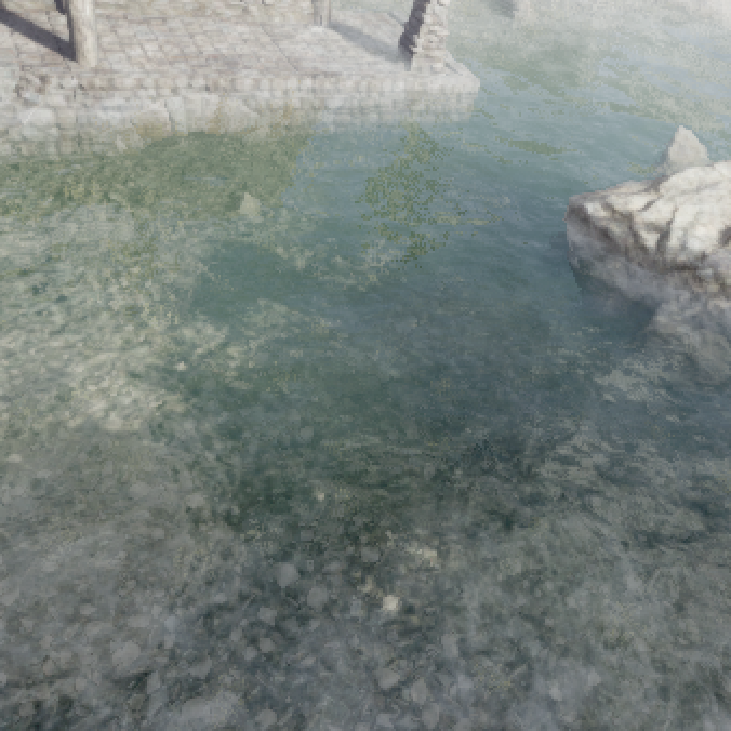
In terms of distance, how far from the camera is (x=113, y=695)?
6455mm

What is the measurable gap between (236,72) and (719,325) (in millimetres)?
9397

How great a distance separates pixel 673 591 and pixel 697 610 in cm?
31

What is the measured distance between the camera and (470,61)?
16594mm

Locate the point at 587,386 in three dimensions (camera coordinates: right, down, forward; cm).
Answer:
(326, 29, 982)

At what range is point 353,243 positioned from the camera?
37.8ft

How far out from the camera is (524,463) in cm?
868

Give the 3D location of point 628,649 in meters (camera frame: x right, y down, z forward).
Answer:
(2.71, 2.90, 6.99)

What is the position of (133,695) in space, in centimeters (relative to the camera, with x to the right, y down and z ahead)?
(-196, 284, 646)

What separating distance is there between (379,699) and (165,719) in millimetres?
1837

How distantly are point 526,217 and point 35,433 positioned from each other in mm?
8812

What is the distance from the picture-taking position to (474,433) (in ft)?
29.4

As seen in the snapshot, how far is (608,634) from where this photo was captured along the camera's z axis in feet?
23.3

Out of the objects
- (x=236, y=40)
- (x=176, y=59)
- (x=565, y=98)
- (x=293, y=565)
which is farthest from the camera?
(x=565, y=98)

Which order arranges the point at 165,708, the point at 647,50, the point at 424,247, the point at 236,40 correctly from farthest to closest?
the point at 647,50, the point at 236,40, the point at 424,247, the point at 165,708

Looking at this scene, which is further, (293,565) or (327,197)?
(327,197)

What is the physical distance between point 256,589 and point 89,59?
9.37 meters

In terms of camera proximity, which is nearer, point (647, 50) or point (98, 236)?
point (98, 236)

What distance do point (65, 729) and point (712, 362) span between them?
9.13 meters

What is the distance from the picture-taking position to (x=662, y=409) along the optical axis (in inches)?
379

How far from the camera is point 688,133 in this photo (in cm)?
1412

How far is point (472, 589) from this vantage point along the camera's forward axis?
24.2 feet
